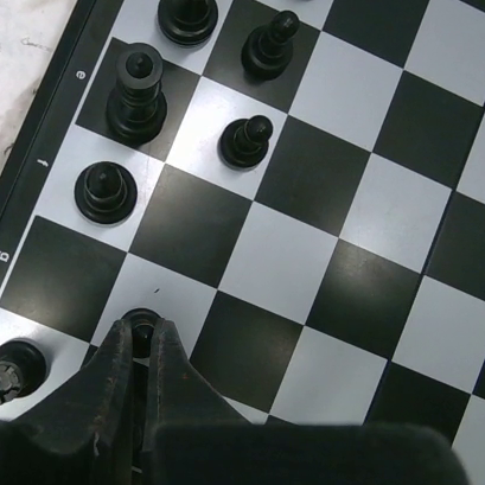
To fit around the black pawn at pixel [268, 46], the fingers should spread 0.016 m.
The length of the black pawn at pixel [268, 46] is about 0.024 m.
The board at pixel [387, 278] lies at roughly 0.174 m from the camera.
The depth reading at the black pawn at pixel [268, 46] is 0.160 m.
